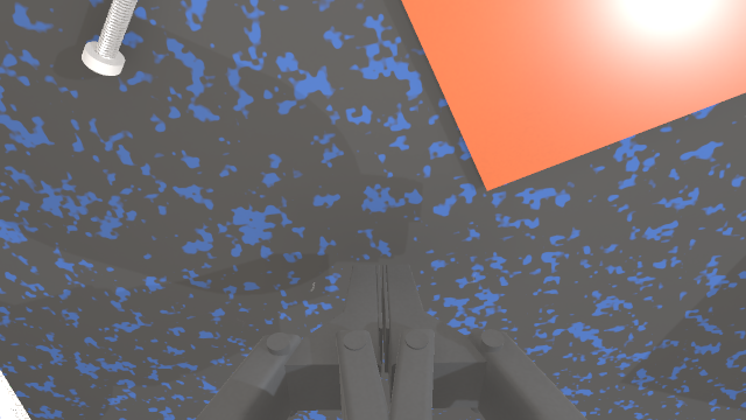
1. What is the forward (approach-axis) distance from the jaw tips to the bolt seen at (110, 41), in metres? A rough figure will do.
I'd say 0.01 m.
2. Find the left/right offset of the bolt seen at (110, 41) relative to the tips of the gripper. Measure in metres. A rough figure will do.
0.05 m left or so.
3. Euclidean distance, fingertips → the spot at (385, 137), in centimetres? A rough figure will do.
The gap is 4 cm.
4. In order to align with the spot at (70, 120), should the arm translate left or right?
The answer is left.
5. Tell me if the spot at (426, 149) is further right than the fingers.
Yes.
